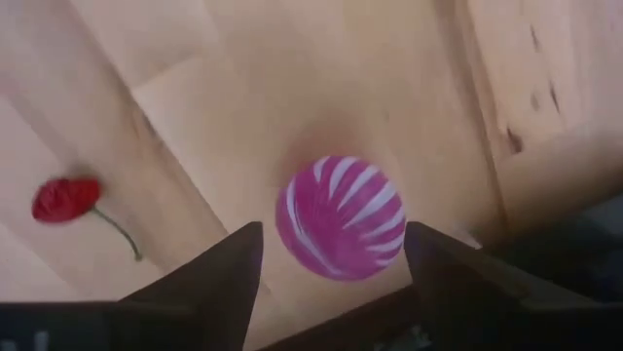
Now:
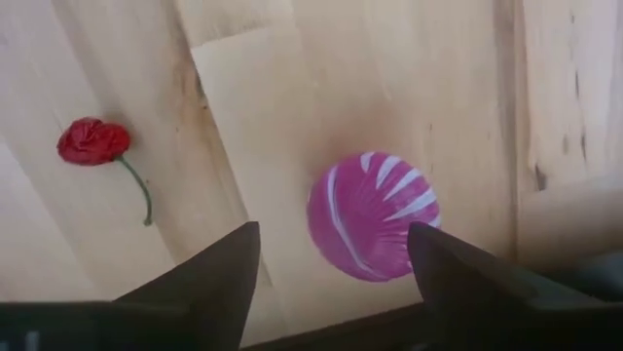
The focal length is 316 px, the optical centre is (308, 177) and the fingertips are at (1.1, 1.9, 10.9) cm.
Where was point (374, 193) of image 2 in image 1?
[328, 203]
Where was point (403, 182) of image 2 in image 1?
[358, 185]
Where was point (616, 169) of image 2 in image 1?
[599, 110]
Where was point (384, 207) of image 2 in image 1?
[341, 214]
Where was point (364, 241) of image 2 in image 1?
[329, 248]
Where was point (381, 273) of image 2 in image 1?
[354, 274]
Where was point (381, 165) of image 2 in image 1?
[332, 172]
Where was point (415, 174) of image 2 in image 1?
[371, 172]
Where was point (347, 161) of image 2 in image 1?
[301, 174]
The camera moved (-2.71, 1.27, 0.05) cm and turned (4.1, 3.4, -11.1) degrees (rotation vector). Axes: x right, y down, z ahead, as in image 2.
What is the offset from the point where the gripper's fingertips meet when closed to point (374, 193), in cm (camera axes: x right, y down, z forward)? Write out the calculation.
Match in image 1: (328, 203)
Lens distortion: small
Without the rotation = (328, 203) rotated by (-4.1, -3.4, 11.1) degrees = (302, 227)
Disparity in x = 302 - 374 = -72 px
Pixels from centre = 302 - 308 = -6 px
Depth = (focal length × move right - pixels from centre × move ahead) / disparity = (316 × (-2.71) - (-6) × 0.05) / (-72) = (-856.36 - (-0.3)) / (-72) = -856.06 / (-72) = 11.9 cm
Right of the camera = (x - centre x) × depth / focal length = (374 - 308) × 11.9 / 316 = 2.5 cm
Down from the camera = (y - centre y) × depth / focal length = (193 - 177) × 11.9 / 316 = 0.6 cm
From the fingertips = (right, down, depth) - fingertips = (2.5, 0.6, 11.9) - (1.1, 1.9, 10.9) = (1.4, -1.3, 1.0) cm
Between the fingers? maybe
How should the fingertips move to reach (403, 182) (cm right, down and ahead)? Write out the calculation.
Match in image 1: (358, 185)
Lens distortion: small
Without the rotation = (358, 185) rotated by (-4.1, -3.4, 11.1) degrees = (335, 215)
Disparity in x = 335 - 403 = -68 px
Pixels from centre = 335 - 308 = 27 px
Depth = (focal length × move right - pixels from centre × move ahead) / disparity = (316 × (-2.71) - 27 × 0.05) / (-68) = (-856.36 - 1.35) / (-68) = -857.71 / (-68) = 12.6 cm
Right of the camera = (x - centre x) × depth / focal length = (403 - 308) × 12.6 / 316 = 3.8 cm
Down from the camera = (y - centre y) × depth / focal length = (182 - 177) × 12.6 / 316 = 0.2 cm
From the fingertips = (right, down, depth) - fingertips = (3.8, 0.2, 12.6) - (1.1, 1.9, 10.9) = (2.7, -1.7, 1.7) cm
Between the fingers? no
